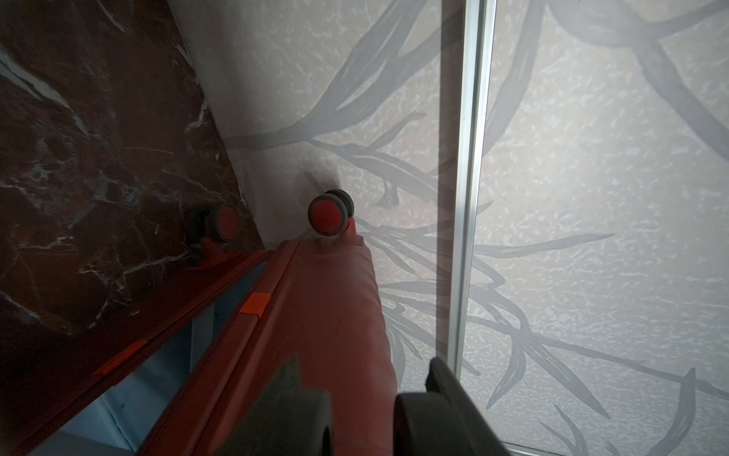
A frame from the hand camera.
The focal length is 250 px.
Q: Camera-to-point at (575, 341) range? (in millimeters)
A: 477 mm
Q: need distance the point at (535, 252) to the point at (575, 341)
(in millimeters)
A: 213 mm
Q: Which is nearer in depth, the point at (112, 307) or the point at (194, 58)?
A: the point at (112, 307)
Q: What's the depth of the point at (466, 349) in this frame? (in millimeters)
A: 566 mm
Q: How far away from the viewer does the point at (535, 252) sit? (in millimeters)
A: 411 mm
Q: How much distance separates the camera from the point at (396, 132)? (in millimeters)
A: 373 mm
